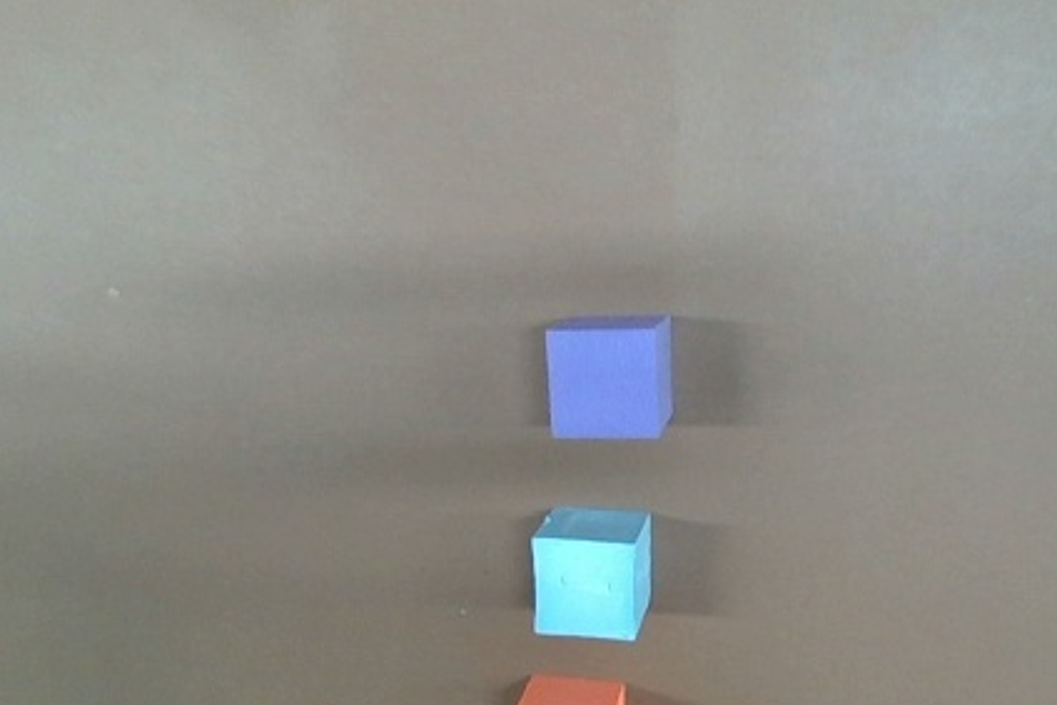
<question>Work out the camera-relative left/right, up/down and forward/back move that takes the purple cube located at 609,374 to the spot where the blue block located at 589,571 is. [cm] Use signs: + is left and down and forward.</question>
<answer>[+1.1, +11.0, +2.6]</answer>
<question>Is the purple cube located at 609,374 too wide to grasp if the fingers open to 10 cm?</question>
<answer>no</answer>
